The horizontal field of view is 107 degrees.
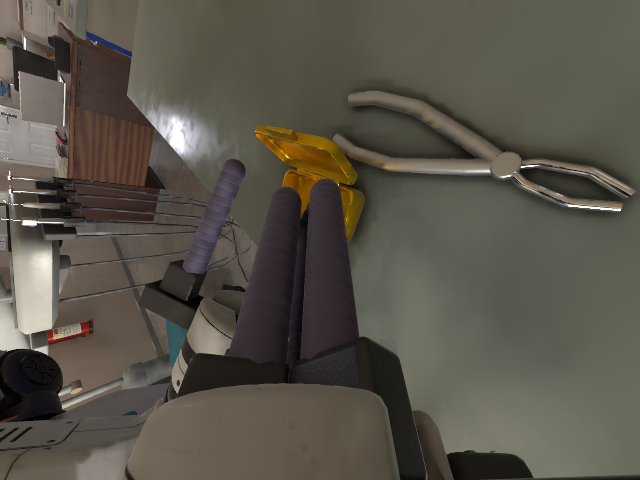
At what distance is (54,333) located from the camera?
7.868 ft

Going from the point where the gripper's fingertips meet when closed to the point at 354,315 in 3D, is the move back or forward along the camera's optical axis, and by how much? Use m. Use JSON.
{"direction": "back", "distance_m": 0.069}

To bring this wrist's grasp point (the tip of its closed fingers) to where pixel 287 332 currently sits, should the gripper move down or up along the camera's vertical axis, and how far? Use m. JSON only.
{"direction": "down", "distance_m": 0.053}

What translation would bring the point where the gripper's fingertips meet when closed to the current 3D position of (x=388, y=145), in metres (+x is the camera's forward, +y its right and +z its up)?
(0.035, 0.057, 0.046)

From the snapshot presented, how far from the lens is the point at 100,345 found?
2638 mm

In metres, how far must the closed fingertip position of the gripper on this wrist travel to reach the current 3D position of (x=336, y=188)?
0.024

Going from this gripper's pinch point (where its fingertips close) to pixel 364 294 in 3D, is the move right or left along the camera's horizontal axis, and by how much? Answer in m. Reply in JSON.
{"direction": "right", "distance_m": 0.043}

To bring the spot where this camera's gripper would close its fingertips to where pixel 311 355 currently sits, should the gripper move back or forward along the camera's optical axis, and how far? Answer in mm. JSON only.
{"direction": "back", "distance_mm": 79}

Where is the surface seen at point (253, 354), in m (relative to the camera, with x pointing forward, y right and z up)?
(0.062, -0.018, -0.030)

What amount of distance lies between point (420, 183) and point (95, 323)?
3.924 metres

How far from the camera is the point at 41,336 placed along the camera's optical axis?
2.625ft

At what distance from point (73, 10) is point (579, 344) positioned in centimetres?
154.6

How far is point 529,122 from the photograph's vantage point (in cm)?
12.7

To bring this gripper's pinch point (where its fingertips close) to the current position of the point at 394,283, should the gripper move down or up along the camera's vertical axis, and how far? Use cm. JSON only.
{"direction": "down", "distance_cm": 5.6}

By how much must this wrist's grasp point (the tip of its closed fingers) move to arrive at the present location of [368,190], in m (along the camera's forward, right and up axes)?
(0.046, 0.045, 0.015)

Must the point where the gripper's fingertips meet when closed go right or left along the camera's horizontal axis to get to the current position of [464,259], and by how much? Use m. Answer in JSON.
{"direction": "right", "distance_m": 0.097}

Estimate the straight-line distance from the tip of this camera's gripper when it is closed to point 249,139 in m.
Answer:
0.179

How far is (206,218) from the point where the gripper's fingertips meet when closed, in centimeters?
8.8

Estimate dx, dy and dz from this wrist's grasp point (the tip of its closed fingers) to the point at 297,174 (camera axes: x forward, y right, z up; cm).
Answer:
(7.7, -1.4, 3.6)

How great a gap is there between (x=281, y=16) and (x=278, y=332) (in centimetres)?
29.9
